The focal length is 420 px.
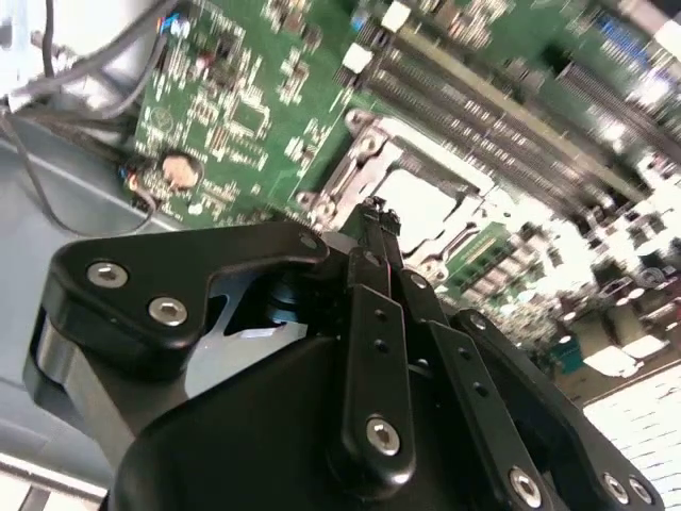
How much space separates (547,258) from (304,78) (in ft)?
0.53

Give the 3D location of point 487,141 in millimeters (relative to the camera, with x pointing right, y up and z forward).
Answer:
(69, 52, 194)

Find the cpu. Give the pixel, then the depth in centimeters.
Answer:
(425, 208), 21.8 centimeters

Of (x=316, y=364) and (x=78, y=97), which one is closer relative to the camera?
(x=316, y=364)

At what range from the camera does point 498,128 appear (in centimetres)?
18.9

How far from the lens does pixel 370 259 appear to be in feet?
0.42

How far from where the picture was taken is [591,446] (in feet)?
0.28

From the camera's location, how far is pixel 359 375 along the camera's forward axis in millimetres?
73

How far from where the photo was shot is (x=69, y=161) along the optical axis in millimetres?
250

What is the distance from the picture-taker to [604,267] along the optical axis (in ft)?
0.76

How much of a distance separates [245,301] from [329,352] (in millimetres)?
30

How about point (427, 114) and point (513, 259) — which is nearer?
point (427, 114)

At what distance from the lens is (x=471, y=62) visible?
174mm

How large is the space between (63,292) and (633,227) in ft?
0.79

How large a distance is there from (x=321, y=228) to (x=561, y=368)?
18.9 centimetres

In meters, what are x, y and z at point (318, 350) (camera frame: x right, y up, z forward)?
(-0.004, -0.020, 0.085)

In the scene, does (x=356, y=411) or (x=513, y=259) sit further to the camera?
(x=513, y=259)

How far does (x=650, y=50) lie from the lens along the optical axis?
16.2 cm
